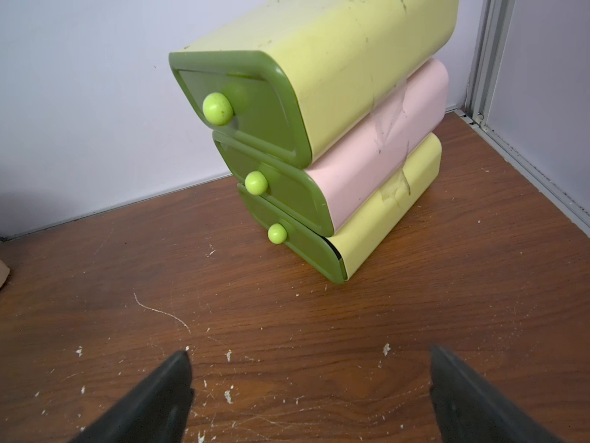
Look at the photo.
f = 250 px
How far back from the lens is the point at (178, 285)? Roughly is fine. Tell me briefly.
The z-distance from the camera to the point at (178, 285) is 0.38 meters.

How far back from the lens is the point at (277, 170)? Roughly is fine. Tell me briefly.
The z-distance from the camera to the point at (277, 170) is 0.22 meters.

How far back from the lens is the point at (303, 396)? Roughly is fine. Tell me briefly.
The z-distance from the camera to the point at (303, 396) is 0.24 meters.

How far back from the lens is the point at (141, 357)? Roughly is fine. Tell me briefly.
The z-distance from the camera to the point at (141, 357) is 0.31 meters.

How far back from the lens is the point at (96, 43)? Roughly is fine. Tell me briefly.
The z-distance from the camera to the point at (96, 43) is 0.40 meters.

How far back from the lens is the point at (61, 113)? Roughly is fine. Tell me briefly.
The z-distance from the camera to the point at (61, 113) is 0.46 meters.

